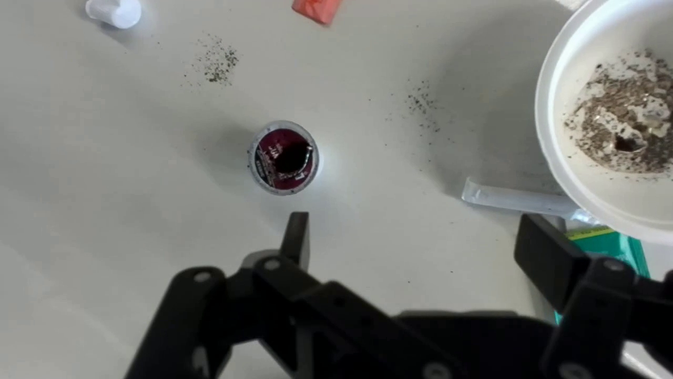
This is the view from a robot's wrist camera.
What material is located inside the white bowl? Brown granules
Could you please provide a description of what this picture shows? A black gripper is positioned above a pale surface that holds a small round container with a dark red top, scattered dark specks, a white bowl containing brown granules, and several other small items.
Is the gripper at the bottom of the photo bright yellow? No, the gripper is black.
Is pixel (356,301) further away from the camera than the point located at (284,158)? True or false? False
